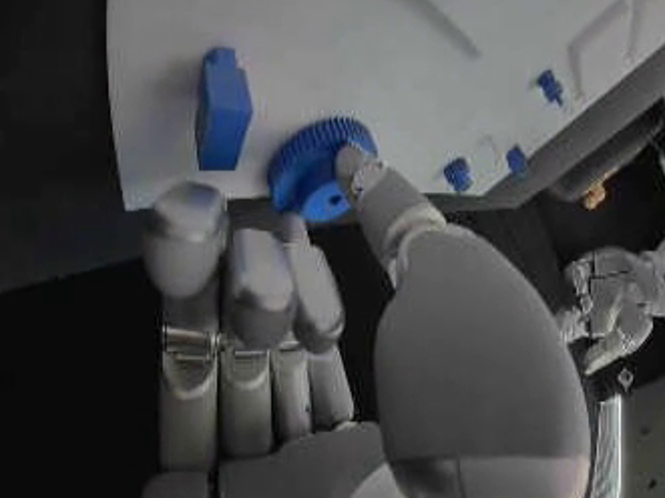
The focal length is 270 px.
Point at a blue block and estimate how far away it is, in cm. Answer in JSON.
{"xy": [224, 109], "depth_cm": 6.1}
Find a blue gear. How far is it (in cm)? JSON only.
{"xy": [302, 175], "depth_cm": 12.4}
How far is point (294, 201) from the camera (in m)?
0.133
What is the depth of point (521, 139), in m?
0.236
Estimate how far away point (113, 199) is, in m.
0.097
